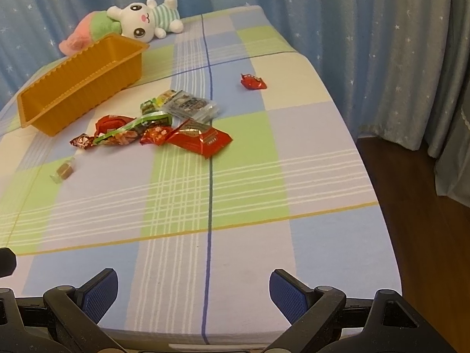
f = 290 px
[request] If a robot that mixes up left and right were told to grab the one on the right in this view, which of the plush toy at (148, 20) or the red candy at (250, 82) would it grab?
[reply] The plush toy.
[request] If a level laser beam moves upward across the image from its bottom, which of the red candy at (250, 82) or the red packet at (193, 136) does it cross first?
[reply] The red packet.
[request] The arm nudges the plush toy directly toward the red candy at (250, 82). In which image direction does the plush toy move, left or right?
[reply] Right.
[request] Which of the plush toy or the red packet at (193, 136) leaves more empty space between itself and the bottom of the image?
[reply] The plush toy.
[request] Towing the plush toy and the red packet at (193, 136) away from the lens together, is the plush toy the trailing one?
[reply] No.
